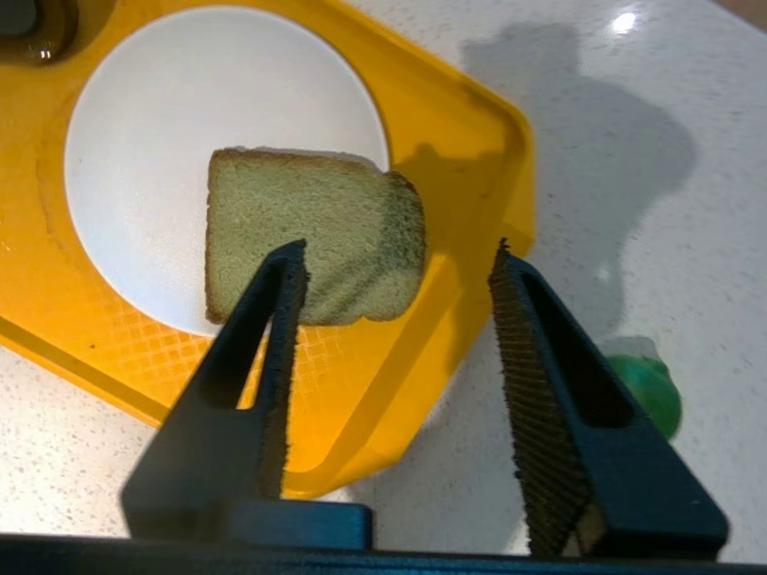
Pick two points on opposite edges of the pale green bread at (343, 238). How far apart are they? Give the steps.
True span ~ 13.1 cm
Endpoints: (206, 235), (424, 240)
Span in the image = sqrt((424 - 206)**2 + (240 - 235)**2) = 218 px
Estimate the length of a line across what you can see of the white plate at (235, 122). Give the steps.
True span ~ 19.7 cm
Endpoints: (91, 261), (322, 39)
Span in the image = sqrt((322 - 91)**2 + (261 - 39)**2) = 320 px
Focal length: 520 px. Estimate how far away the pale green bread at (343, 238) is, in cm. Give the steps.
Depth = focal length * true span / span in the image = 520 * 13.1 / 218 = 31.2 cm
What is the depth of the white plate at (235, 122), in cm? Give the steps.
Depth = focal length * true span / span in the image = 520 * 19.7 / 320 = 32.0 cm
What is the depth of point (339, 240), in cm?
30.3
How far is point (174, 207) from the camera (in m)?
0.328
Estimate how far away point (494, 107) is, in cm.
31.6
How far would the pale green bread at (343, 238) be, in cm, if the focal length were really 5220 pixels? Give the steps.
Depth = focal length * true span / span in the image = 5220 * 13.1 / 218 = 313.7 cm
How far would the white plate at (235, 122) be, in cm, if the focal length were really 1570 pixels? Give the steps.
Depth = focal length * true span / span in the image = 1570 * 19.7 / 320 = 96.7 cm
